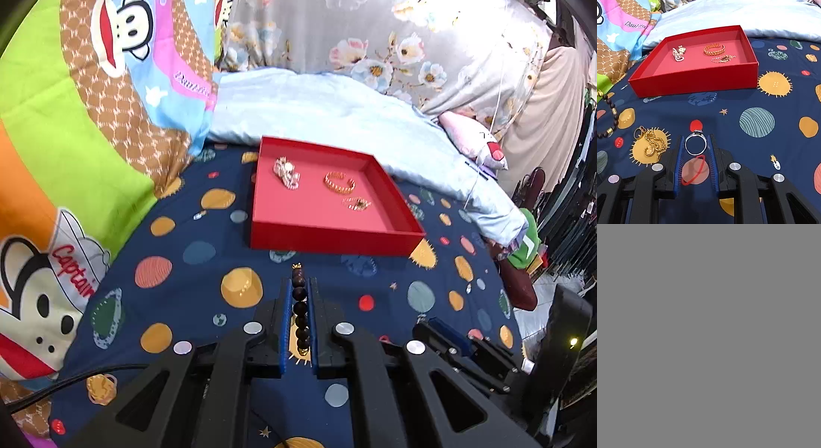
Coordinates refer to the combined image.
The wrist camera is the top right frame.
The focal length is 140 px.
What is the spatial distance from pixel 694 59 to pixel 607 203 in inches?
13.95

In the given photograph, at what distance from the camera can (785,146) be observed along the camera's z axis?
0.163 m

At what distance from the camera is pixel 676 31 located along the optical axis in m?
0.454

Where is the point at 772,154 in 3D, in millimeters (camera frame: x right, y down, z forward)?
(79, 52, 161)

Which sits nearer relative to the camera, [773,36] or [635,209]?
[635,209]

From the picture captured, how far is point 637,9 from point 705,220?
856mm

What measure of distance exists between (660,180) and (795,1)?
123.7cm

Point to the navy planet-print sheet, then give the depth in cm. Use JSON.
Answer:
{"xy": [777, 115], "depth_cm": 19.5}

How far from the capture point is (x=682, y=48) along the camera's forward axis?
39.1 centimetres

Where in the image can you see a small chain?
[724,59]

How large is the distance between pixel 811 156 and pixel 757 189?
0.135 metres

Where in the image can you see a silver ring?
(696, 145)

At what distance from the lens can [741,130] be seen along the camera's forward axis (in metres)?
0.191

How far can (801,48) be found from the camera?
316mm

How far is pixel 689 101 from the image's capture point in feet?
0.804

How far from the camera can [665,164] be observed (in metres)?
0.083

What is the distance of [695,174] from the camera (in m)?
0.163

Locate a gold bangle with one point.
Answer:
(714,49)

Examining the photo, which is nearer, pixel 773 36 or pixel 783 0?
pixel 773 36

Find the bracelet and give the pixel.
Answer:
(602,115)

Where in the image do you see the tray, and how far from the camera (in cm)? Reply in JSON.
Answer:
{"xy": [695, 84], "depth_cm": 24.1}

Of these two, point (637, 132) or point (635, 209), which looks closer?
point (635, 209)

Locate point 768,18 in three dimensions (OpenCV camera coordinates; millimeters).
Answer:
(231, -340, 423)
